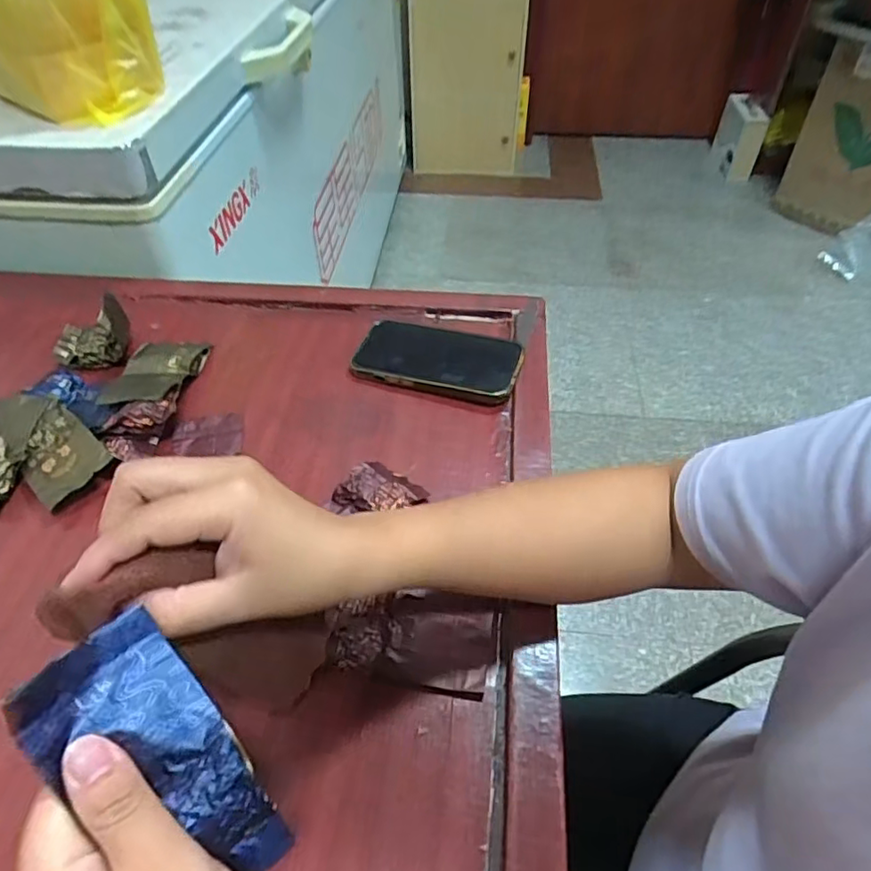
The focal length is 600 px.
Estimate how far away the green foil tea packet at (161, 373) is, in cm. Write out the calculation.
Edge pixels: (97, 403), (210, 345)
Real size parallel to the image plane ≈ 11.3 cm
Size in the image = √((210 - 97)² + (403 - 345)²) = 127 px
Depth = focal length · real size / size in the image = 600 · 11.3 / 127 = 53.4 cm
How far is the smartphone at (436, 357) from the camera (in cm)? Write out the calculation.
Edge pixels: (359, 345), (517, 376)
Real size parallel to the image plane ≈ 14.5 cm
Size in the image = √((517 - 359)² + (376 - 345)²) = 161 px
Depth = focal length · real size / size in the image = 600 · 14.5 / 161 = 54.0 cm
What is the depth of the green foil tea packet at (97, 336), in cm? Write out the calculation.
Edge pixels: (57, 339), (131, 338)
Real size parallel to the image plane ≈ 6.9 cm
Size in the image = √((131 - 57)² + (339 - 338)²) = 74 px
Depth = focal length · real size / size in the image = 600 · 6.9 / 74 = 55.9 cm
